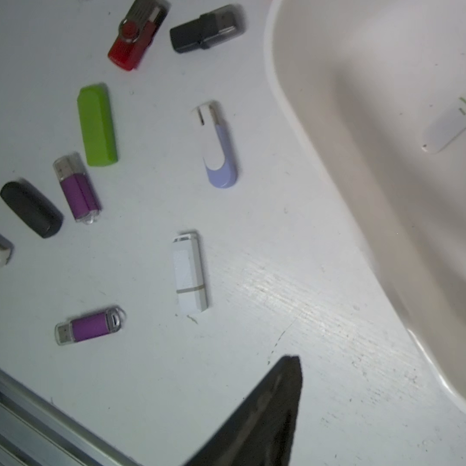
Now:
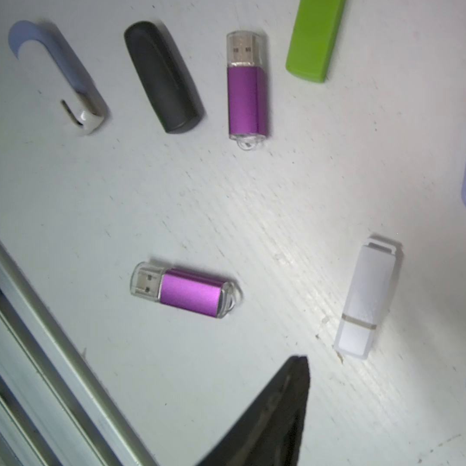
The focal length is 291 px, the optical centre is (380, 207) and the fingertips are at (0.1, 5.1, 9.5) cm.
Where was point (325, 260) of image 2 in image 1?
[161, 264]
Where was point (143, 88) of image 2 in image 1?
[21, 219]
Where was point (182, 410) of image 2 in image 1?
[119, 406]
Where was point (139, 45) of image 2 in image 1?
[9, 196]
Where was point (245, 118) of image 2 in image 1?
[82, 205]
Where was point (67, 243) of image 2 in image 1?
[15, 335]
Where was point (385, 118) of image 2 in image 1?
[157, 161]
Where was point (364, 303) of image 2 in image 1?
[185, 276]
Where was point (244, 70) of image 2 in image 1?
[69, 179]
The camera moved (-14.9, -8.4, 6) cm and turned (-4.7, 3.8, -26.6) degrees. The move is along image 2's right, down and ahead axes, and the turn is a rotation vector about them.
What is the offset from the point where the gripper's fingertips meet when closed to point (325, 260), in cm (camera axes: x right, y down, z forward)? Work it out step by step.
In image 1: (161, 264)
Lens distortion: small
Corrected for the turn = (161, 264) rotated by (4.7, -3.8, 26.6) degrees = (132, 129)
Parallax in x = 132 − 325 = -193 px
Pixels from centre = 132 − 380 = -248 px
Depth = (focal length × move right − pixels from centre × move ahead) ÷ parallax = (291 × (-14.9) − (-248) × 6) ÷ (-193) = (-4335.9 − (-1488)) ÷ (-193) = -2847.9 ÷ (-193) = 14.8 cm
Right of the camera ≈ -2.8 cm
Down from the camera ≈ 2.5 cm
From the fingertips = (right, down, depth) − fingertips = (-2.8, 2.5, 14.8) − (0.1, 5.1, 9.5) = (-2.9, -2.6, 5.3) cm
Between the fingers? no
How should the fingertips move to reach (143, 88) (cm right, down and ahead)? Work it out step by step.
In image 1: (21, 219)
Lens distortion: small
Corrected for the turn = (21, 219) rotated by (4.7, -3.8, 26.6) degrees = (2, 10)
Parallax in x = 2 − 143 = -141 px
Pixels from centre = 2 − 380 = -378 px
Depth = (focal length × move right − pixels from centre × move ahead) ÷ parallax = (291 × (-14.9) − (-378) × 6) ÷ (-141) = (-4335.9 − (-2268)) ÷ (-141) = -2067.9 ÷ (-141) = 14.7 cm
Right of the camera ≈ -12.0 cm
Down from the camera ≈ -5.6 cm
From the fingertips = (right, down, depth) − fingertips = (-12.0, -5.6, 14.7) − (0.1, 5.1, 9.5) = (-12.1, -10.7, 5.2) cm
Between the fingers? no
